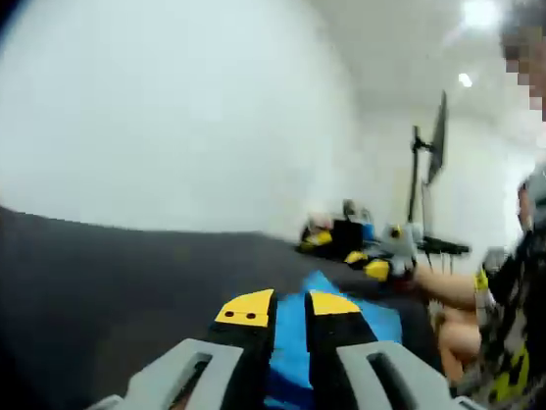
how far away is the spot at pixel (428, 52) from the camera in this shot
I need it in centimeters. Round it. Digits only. 113
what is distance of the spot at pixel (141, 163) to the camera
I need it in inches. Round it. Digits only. 19
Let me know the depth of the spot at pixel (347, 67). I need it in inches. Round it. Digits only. 70
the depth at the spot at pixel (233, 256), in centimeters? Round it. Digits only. 50
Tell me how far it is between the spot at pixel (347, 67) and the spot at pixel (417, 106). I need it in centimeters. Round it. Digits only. 110
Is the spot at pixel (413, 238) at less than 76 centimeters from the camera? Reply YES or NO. YES
